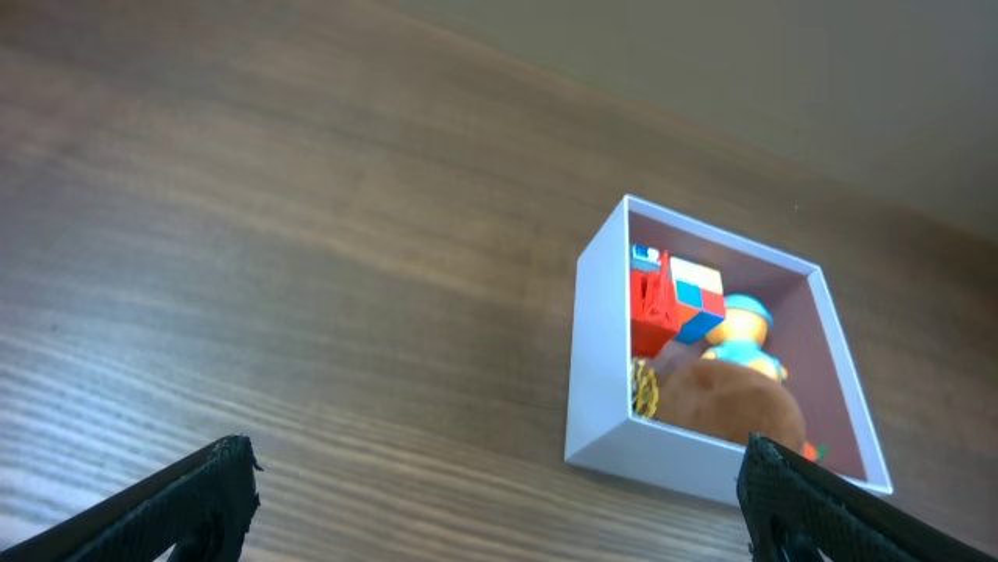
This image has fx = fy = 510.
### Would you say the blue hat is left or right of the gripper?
Right.

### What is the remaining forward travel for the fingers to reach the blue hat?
32.2cm.

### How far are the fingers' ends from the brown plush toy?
29.5cm.

